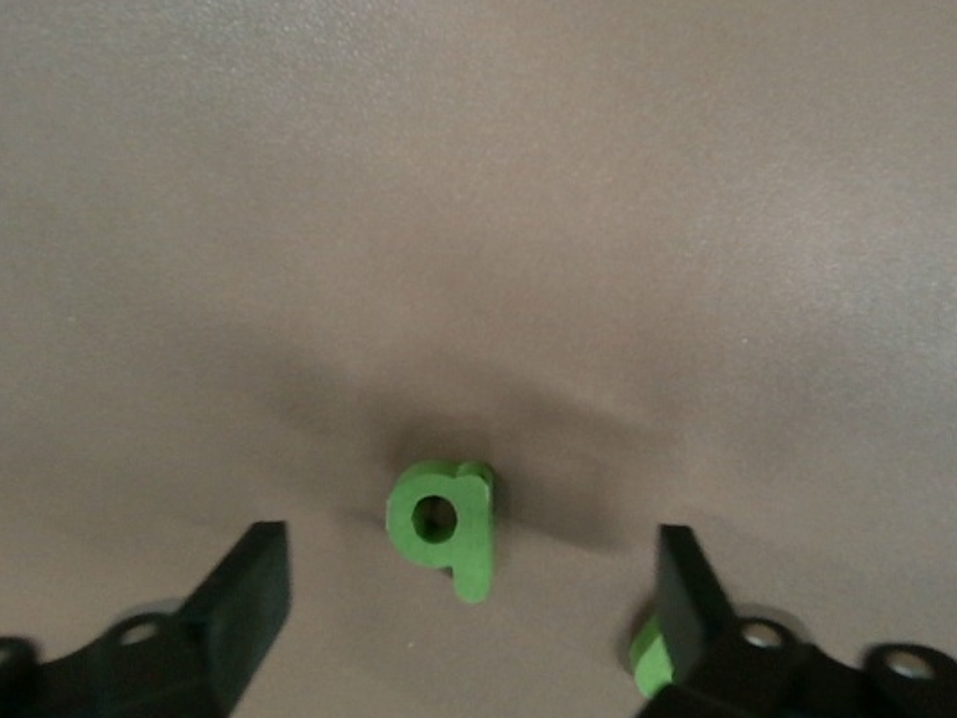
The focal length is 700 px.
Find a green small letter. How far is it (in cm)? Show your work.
Location: (440, 521)
Edge pixels: (388, 532), (492, 532)
Size in pixels = 492 - 388 = 104 px
Physical size ~ 2.4 cm
Distance = focal length * physical size / size in pixels = 700 * 2.4 / 104 = 16.2 cm
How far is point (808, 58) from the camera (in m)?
0.145
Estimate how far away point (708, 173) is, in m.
0.150
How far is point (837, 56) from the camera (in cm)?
14.5
